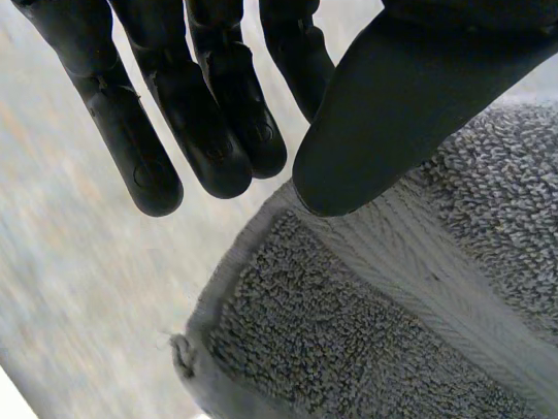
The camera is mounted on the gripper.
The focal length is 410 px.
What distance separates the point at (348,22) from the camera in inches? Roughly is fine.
31 inches
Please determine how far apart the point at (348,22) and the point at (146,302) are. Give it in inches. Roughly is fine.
26 inches
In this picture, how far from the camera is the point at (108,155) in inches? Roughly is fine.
27 inches
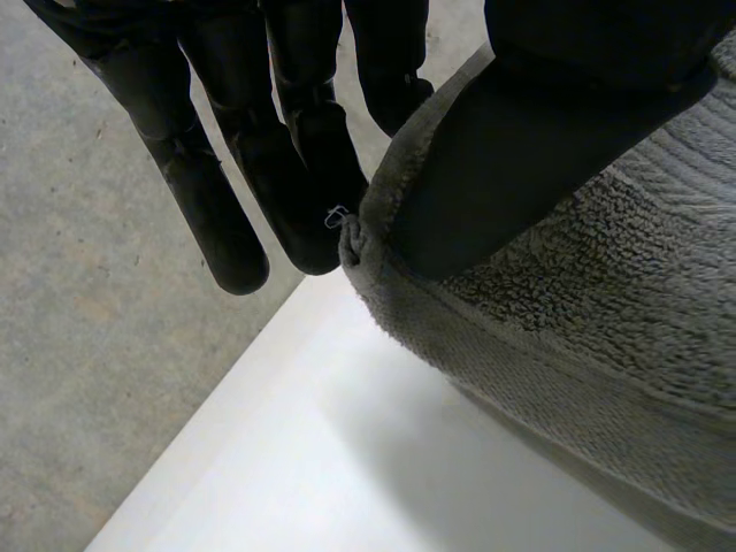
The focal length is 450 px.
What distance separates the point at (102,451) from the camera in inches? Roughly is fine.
20 inches
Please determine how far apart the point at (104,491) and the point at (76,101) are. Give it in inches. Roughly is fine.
17 inches
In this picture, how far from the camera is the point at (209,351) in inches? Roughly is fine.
21 inches
